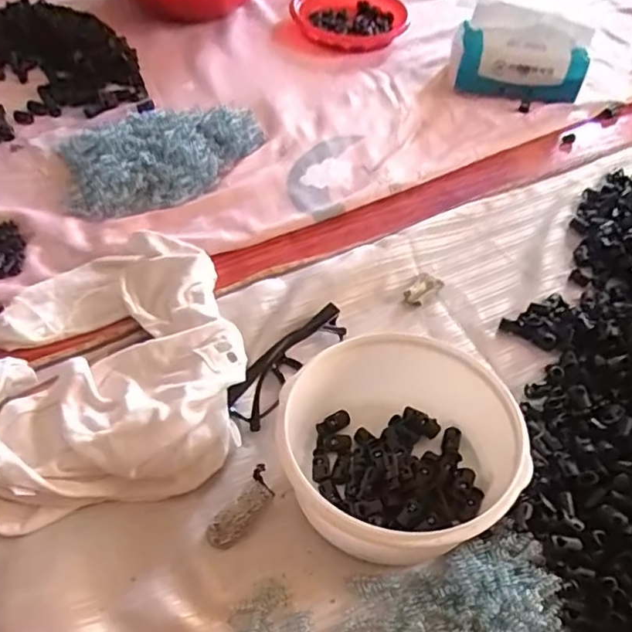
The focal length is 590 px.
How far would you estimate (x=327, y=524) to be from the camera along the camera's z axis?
0.338 m

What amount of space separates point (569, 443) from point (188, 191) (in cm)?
46.9

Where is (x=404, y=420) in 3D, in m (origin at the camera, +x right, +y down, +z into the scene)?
(0.070, 0.086, 0.456)

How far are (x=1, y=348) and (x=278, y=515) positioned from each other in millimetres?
295

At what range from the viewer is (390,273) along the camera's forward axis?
1.901ft

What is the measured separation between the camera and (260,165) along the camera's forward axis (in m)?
0.722

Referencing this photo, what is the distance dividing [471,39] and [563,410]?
545 millimetres

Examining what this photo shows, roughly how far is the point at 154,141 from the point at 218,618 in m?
0.544

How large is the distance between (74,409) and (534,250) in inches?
18.32

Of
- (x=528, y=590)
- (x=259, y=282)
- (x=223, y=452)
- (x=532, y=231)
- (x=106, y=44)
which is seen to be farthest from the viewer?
(x=106, y=44)

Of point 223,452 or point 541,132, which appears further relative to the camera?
point 541,132

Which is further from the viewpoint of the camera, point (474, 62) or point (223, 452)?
point (474, 62)

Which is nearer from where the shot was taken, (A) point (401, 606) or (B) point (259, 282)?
(A) point (401, 606)

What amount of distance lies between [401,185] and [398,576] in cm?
44.6

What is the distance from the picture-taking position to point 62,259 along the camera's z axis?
1.960 feet

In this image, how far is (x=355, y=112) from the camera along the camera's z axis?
807 mm

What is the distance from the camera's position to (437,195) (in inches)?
27.10

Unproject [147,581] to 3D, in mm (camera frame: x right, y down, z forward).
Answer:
(-116, 181, 369)

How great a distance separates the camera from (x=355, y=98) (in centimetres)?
83.4

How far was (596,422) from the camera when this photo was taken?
0.445 metres

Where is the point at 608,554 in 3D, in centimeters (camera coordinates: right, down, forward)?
(19.7, 16.1, 36.8)

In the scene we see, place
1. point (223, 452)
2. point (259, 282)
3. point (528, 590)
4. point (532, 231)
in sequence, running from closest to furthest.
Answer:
point (528, 590) → point (223, 452) → point (259, 282) → point (532, 231)

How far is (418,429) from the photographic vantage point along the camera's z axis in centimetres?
45.0
